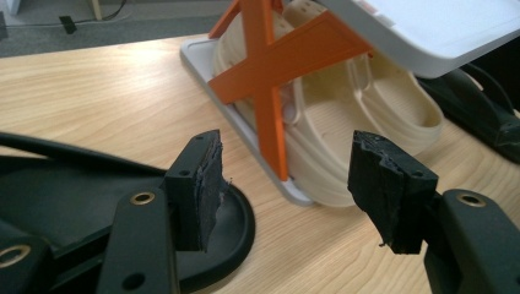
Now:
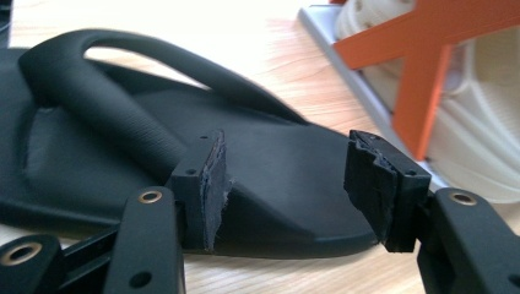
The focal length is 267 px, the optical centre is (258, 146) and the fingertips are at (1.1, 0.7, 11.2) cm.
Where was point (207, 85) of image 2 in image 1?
[52, 157]
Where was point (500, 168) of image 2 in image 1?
[333, 181]
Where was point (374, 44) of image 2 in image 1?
[236, 81]
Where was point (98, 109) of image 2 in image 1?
out of view
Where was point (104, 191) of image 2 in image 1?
out of view
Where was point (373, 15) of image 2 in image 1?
[233, 54]
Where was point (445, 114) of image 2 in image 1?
[293, 140]
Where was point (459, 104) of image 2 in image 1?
[299, 131]
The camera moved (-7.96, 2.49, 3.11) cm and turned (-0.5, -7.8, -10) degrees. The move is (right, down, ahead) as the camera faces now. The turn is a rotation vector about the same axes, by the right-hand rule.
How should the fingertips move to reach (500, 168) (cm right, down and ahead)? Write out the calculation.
Same point in image 1: (333, 181)
Lens distortion: small
Corrected for the turn = (333, 181) rotated by (0.5, 7.8, 10) degrees = (366, 197)
Shift in x = 366 − 500 = -134 px
Pixels from centre = 366 − 258 = 108 px
Depth = (focal length × move right − pixels from centre × move ahead) ÷ shift = (267 × (-7.96) − 108 × 3.11) ÷ (-134) = (-2125.32 − 335.88) ÷ (-134) = -2461.2 ÷ (-134) = 18.4 cm
Right of the camera ≈ 16.9 cm
Down from the camera ≈ 1.5 cm
Offset = (right, down, depth) − fingertips = (16.9, 1.5, 18.4) − (1.1, 0.7, 11.2) = (15.8, 0.8, 7.2) cm
Would the fingertips close on that exact spot? no
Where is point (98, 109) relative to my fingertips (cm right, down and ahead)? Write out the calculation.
Same point in image 1: out of view, so can't triangulate
Depth ≈ 12.9 cm
Right of the camera = (x − centre x) × depth ÷ focal length = (98 − 258) × 12.9 ÷ 267 = -7.7 cm
Down from the camera = (y − centre y) × depth ÷ focal length = (109 − 146) × 12.9 ÷ 267 = -1.8 cm
Offset = (right, down, depth) − fingertips = (-7.7, -1.8, 12.9) − (1.1, 0.7, 11.2) = (-8.8, -2.5, 1.7) cm
Would the fingertips close on that exact spot? no
